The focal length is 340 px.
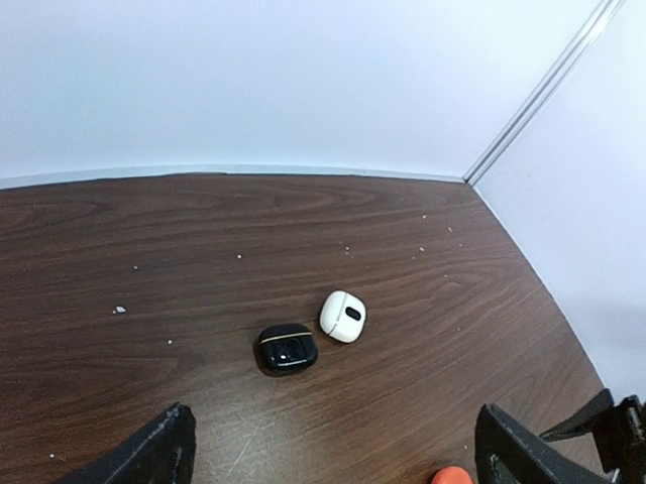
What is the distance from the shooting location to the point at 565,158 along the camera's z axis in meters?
0.614

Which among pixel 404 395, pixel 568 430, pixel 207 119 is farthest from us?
pixel 207 119

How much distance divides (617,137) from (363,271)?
62.0 cm

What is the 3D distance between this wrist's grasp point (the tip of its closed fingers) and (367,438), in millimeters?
232

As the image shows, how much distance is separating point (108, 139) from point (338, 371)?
0.366m

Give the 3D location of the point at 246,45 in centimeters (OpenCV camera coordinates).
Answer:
(-9.4, -22.9, 32.1)

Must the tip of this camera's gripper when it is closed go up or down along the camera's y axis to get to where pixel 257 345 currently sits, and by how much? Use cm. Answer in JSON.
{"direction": "down", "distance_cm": 3.3}

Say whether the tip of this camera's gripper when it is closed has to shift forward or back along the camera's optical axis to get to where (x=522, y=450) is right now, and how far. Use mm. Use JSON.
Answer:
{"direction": "back", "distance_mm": 29}

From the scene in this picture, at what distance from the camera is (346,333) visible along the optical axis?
33.2cm

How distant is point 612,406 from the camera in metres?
0.215

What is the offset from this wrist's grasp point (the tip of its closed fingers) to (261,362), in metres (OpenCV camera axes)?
(-0.065, 0.047, 0.202)

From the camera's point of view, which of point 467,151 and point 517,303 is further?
point 467,151

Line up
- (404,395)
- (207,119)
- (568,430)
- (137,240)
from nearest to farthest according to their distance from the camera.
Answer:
(568,430)
(137,240)
(404,395)
(207,119)

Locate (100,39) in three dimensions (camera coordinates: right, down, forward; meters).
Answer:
(-0.225, -0.207, 0.233)

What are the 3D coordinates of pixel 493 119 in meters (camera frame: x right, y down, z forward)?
(0.354, -0.292, 0.651)

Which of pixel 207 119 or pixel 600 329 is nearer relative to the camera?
pixel 207 119

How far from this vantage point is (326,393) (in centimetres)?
30.2

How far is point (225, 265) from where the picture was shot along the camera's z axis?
0.342 metres

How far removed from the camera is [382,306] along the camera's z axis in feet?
1.316

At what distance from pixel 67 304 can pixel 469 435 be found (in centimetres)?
43.8

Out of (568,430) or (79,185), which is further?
(79,185)

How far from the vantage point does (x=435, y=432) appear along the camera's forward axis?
31.8 cm

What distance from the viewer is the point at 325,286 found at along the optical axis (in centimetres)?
38.3

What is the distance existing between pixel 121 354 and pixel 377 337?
260 millimetres

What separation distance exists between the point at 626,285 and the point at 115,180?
906mm

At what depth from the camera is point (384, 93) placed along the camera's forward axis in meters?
0.471

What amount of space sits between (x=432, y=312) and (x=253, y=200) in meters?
0.274
